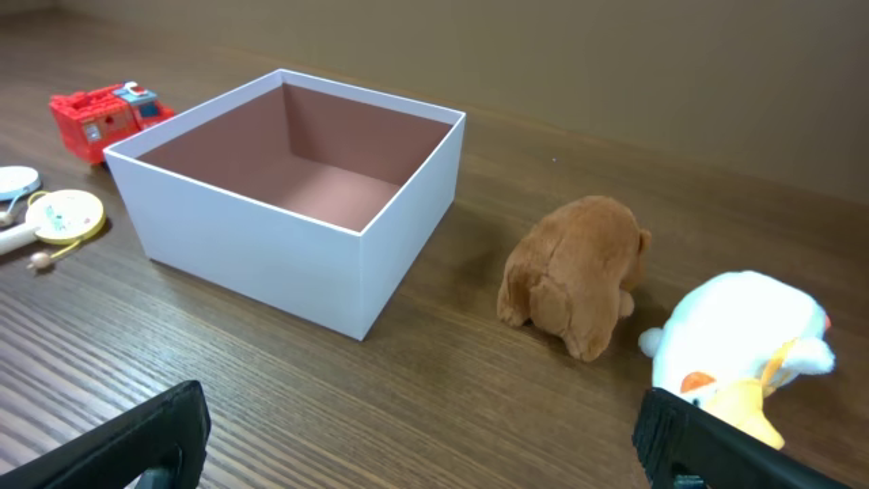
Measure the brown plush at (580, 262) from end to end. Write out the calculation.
Physical span ≈ 9.9 cm
Edge pixels: (546, 332), (613, 198)
Apparent span = √((613 - 546)² + (332 - 198)²) = 150 px
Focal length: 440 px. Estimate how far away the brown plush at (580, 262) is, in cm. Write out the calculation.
Depth = focal length · physical span / apparent span = 440 · 9.9 / 150 = 29.0 cm
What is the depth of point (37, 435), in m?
0.230
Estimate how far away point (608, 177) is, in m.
0.498
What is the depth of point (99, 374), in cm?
25.9
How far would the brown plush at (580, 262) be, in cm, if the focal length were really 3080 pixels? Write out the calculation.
Depth = focal length · physical span / apparent span = 3080 · 9.9 / 150 = 203.3 cm
